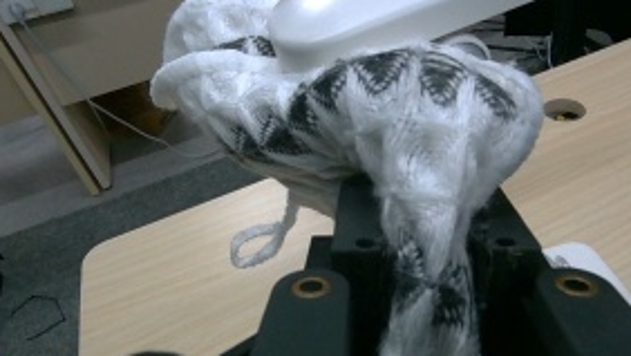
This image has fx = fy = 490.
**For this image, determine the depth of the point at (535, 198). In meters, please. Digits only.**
0.45

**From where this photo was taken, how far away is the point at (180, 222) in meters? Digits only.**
0.54

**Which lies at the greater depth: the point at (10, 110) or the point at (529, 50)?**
point at (529, 50)

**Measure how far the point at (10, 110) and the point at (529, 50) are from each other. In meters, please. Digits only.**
1.82

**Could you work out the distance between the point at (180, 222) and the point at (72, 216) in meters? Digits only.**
1.34

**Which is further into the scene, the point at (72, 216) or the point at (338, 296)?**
point at (72, 216)

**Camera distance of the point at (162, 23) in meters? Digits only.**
1.54

